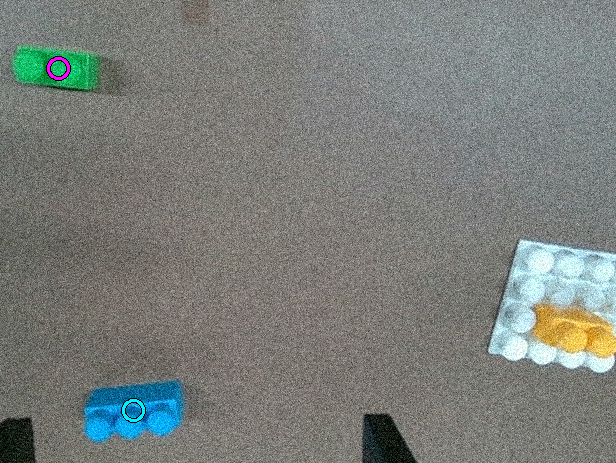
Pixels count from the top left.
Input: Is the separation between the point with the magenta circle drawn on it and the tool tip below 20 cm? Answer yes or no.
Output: No
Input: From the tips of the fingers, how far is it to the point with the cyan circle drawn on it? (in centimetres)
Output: About 42.5 cm
